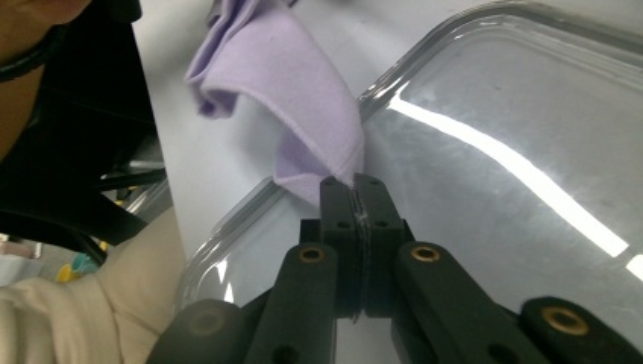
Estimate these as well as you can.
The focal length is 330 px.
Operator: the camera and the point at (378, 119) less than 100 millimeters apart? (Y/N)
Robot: N.
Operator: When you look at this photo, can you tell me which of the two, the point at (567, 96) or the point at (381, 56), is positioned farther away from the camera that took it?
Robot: Of the point at (567, 96) and the point at (381, 56), the more distant from the viewpoint is the point at (381, 56).
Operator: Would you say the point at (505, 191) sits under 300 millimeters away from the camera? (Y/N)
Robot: Y.
